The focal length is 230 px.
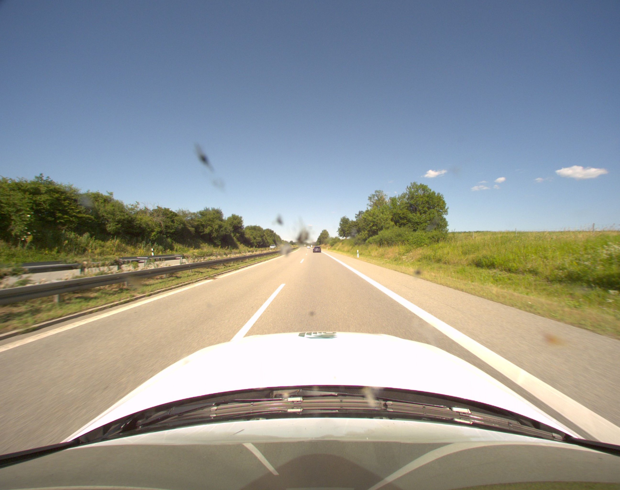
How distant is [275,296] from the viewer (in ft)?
22.9

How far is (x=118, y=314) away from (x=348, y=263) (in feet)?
49.3

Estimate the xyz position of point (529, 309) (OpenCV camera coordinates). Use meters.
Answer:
(4.83, 1.45, 5.20)

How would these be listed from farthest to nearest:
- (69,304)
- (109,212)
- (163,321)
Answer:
(109,212)
(69,304)
(163,321)

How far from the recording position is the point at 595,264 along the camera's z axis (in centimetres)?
827

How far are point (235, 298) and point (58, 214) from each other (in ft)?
90.8

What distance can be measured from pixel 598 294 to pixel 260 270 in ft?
46.8

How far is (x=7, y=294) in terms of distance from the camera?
4486mm

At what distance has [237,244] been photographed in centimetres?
7533

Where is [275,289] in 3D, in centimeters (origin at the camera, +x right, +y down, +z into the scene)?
(-137, 157, 811)

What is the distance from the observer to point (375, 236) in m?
42.9

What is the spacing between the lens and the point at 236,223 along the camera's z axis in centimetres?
7689

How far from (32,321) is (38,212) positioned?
27532 mm

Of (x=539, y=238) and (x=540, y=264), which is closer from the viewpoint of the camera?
(x=540, y=264)

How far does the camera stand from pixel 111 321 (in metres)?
4.88

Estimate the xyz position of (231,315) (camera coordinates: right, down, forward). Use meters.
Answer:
(-1.85, 1.57, 5.17)

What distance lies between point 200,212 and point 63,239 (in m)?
32.0

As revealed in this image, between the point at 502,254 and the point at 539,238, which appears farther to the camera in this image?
the point at 539,238

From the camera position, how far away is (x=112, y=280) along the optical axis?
22.4 ft

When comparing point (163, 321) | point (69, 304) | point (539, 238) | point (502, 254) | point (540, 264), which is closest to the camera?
point (163, 321)

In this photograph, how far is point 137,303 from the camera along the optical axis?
643 centimetres

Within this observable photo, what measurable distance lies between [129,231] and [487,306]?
37824 millimetres

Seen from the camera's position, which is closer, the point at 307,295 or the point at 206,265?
the point at 307,295
